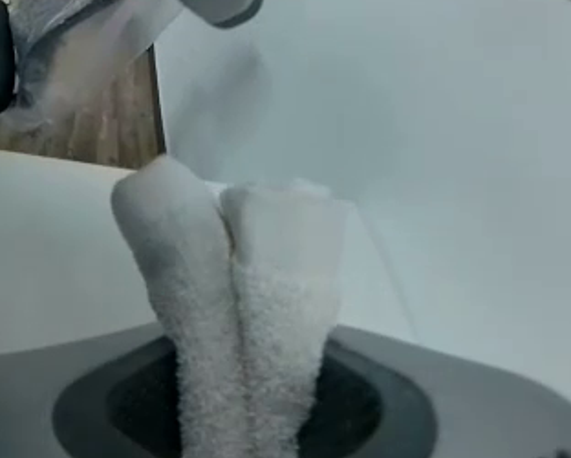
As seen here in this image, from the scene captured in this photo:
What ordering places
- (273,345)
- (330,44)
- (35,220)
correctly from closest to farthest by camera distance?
(273,345) → (35,220) → (330,44)

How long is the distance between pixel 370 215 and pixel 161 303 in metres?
0.49

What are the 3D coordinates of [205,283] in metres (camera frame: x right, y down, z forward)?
(-0.023, 0.016, 0.079)

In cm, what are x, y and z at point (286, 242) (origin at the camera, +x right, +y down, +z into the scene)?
(0.0, 0.4, 7.9)

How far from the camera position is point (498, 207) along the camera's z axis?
0.38 meters

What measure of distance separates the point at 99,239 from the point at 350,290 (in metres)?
0.32

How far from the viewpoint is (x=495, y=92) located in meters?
0.36

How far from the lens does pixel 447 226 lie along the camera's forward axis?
435mm

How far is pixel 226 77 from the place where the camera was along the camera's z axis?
32.87 inches

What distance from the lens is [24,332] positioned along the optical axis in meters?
0.12

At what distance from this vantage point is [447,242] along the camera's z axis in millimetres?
436

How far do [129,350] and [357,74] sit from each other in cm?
61.5

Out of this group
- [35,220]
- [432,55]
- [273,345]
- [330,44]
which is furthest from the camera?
[330,44]

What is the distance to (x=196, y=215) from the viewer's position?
0.270 ft

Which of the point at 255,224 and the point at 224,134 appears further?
the point at 224,134

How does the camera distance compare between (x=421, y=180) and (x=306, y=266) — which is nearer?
(x=306, y=266)

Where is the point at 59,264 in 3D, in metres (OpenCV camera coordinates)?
(-0.149, 0.030, 0.153)

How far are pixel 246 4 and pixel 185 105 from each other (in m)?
1.10

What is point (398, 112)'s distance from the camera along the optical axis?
0.48 m

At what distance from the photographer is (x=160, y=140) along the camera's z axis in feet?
3.63

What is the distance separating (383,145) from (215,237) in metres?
0.50

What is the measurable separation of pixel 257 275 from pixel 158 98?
1.45 m

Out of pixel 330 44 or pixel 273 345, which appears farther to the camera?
pixel 330 44
